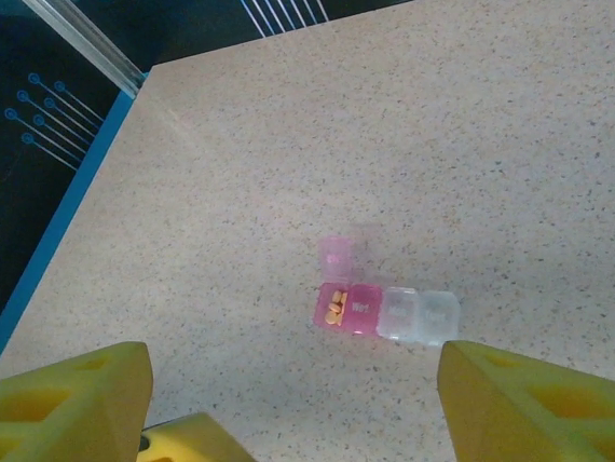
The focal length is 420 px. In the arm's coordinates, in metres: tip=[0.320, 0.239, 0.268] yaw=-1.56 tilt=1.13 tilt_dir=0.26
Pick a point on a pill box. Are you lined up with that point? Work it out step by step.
Pill box: at (386, 311)
Spot straight below the gripper: (470, 456)
Offset right in the image: about -0.036 m
Offset up in the image: about 0.098 m
Image right, in the arm's axes = (cos(yaw), sin(yaw)) = (cos(-1.56), sin(-1.56)) = (0.011, -1.000)
Image up, in the arm's axes = (-sin(yaw), cos(yaw)) = (1.000, 0.011)
Move = offset right * image right + offset up * image up = -0.036 * (0.011, -1.000) + 0.098 * (1.000, 0.011) = (0.098, 0.037) m
Goal = tip + move = (0.320, 0.239) + (0.098, 0.037) = (0.418, 0.276) m
Distance to move = sqrt(0.098^2 + 0.037^2) = 0.105 m
Lined up (within 0.02 m)? 0.105 >= 0.02, so no
